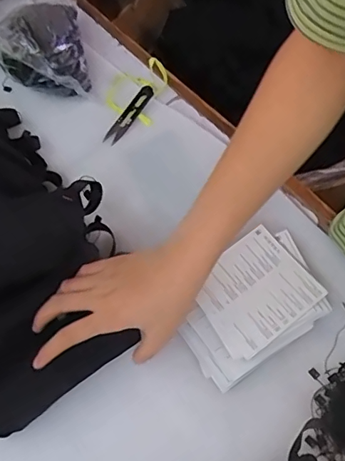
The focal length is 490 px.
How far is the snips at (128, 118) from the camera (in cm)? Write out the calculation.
Opposite edges: (151, 86), (109, 141)
True size ≈ 9.0 cm
Apparent size = √((151 - 109)² + (141 - 86)²) = 69 px
Distance from the camera = focal length · true size / apparent size = 490 · 9.0 / 69 = 63.9 cm
